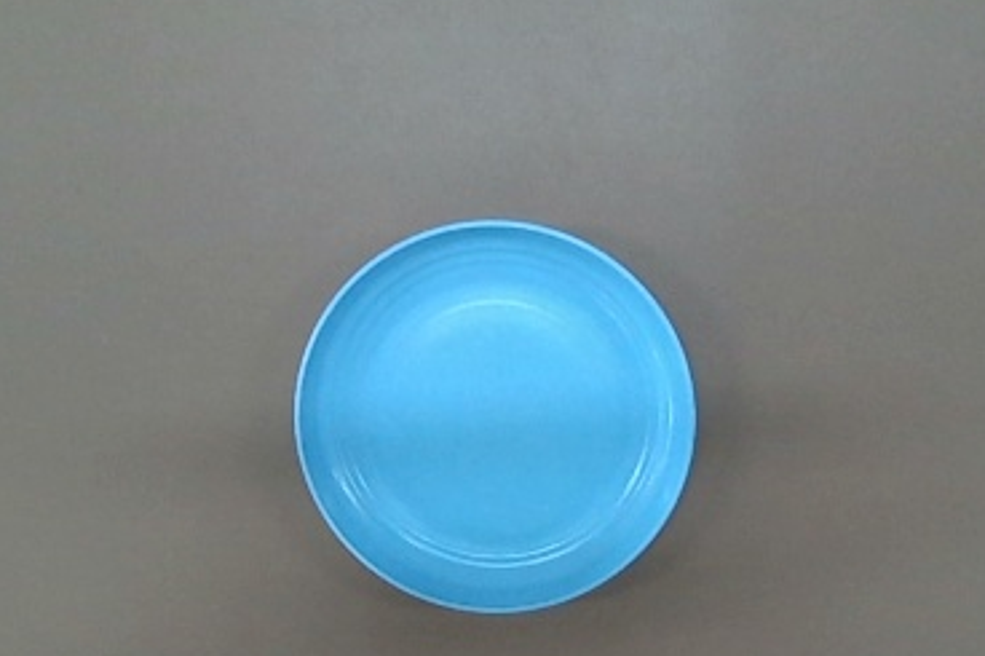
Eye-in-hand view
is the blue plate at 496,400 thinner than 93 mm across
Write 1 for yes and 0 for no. 0
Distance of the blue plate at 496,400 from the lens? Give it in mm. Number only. 524
